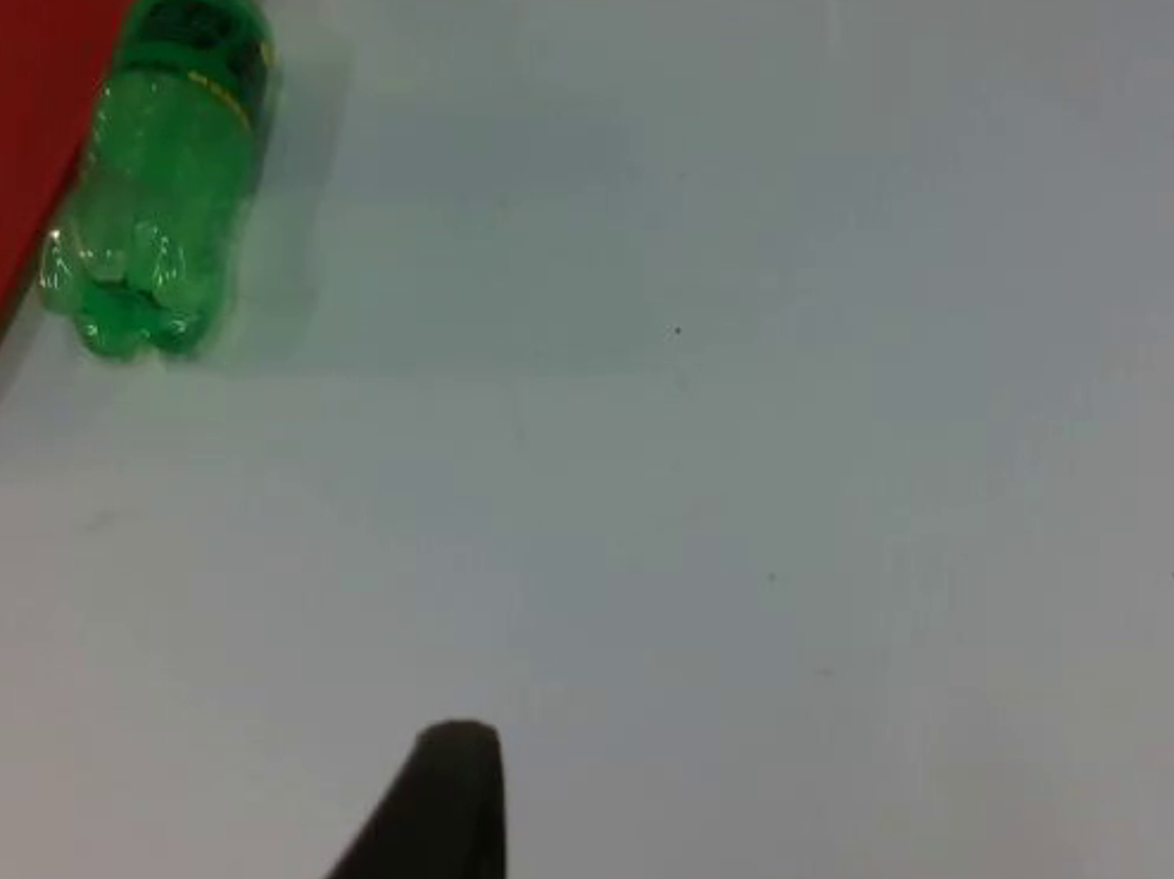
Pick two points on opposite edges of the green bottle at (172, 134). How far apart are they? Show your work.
Real span: about 6.2 cm
Edge pixels: (94, 116), (256, 155)
Span in the image = sqrt((256 - 94)^2 + (155 - 116)^2) = 167 px
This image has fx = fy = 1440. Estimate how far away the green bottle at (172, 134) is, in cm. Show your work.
Depth = focal length * real span / span in the image = 1440 * 6.2 / 167 = 53.5 cm
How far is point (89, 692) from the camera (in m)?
0.445
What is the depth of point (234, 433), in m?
0.511
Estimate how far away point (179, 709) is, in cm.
44.0
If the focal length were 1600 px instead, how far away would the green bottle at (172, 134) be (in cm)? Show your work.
Depth = focal length * real span / span in the image = 1600 * 6.2 / 167 = 59.4 cm
